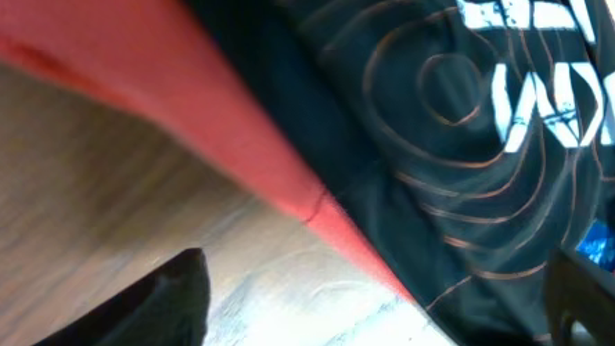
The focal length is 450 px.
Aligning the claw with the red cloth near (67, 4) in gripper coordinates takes 8.2 centimeters left and 5.0 centimeters up.
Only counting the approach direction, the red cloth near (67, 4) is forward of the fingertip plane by 4.9 centimeters.
